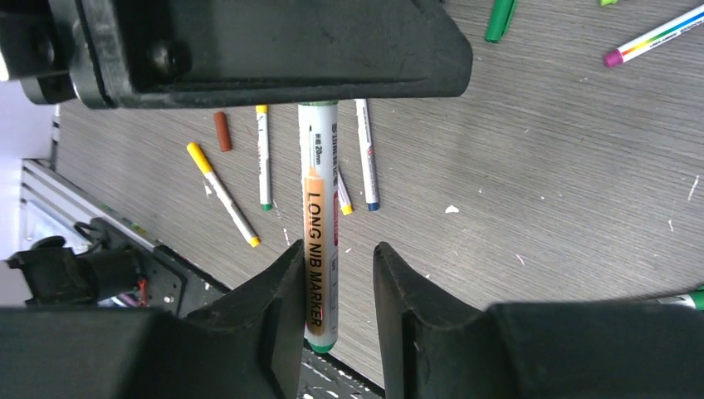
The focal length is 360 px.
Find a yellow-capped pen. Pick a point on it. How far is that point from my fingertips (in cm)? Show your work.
Where the fingertips would meet: pixel (340, 247), depth ~ 14.9 cm
Yellow-capped pen: pixel (194, 149), depth ~ 40.9 cm
Forward = object depth - fingertip depth = 40.9 - 14.9 = 26.0 cm
Right of the fingertips ~ -17.2 cm
Down from the fingertips ~ -8.1 cm
Straight-line distance = sqrt(forward**2 + right**2 + down**2) = sqrt(26.0**2 + (-17.2)**2 + (-8.1)**2) = 32.2 cm
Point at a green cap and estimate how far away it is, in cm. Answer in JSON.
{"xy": [500, 22], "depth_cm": 25.7}
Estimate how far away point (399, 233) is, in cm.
32.2
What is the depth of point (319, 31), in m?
0.081
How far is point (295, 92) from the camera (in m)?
0.080
